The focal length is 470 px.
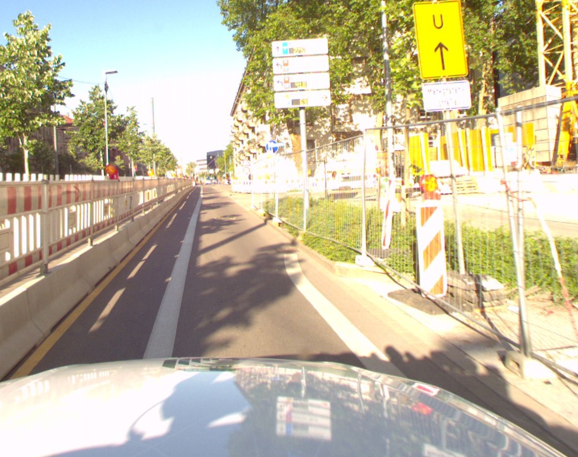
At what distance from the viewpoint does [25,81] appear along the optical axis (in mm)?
10807

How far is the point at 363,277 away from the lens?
751 centimetres

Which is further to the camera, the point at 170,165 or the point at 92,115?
the point at 170,165

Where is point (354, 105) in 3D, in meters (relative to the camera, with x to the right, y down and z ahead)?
(5.27, -10.56, 41.90)

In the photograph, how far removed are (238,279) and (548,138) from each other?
2217cm

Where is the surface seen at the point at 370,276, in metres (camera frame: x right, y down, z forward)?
(1.11, 0.68, 7.51)

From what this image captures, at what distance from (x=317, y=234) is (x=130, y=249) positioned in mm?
3917

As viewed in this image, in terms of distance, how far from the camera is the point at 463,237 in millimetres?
7577

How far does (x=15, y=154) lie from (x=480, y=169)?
54750mm

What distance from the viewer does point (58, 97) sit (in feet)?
38.1

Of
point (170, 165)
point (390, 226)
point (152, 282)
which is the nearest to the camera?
point (152, 282)

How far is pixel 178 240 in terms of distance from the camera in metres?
11.6

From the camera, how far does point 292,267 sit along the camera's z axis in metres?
8.33

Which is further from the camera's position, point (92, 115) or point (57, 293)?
point (92, 115)

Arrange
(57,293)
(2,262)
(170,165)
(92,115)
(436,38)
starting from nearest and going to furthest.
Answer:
(2,262)
(57,293)
(436,38)
(92,115)
(170,165)

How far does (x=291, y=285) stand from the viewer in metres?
7.07

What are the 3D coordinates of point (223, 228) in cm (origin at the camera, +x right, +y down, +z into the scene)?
(-207, 2, 1417)

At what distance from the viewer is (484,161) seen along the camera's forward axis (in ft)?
79.7

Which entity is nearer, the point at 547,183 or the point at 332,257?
the point at 332,257

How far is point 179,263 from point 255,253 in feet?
5.94

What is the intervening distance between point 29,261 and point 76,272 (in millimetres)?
1545

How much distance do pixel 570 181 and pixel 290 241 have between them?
53.0ft

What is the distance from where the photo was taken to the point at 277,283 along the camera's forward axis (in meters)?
7.07
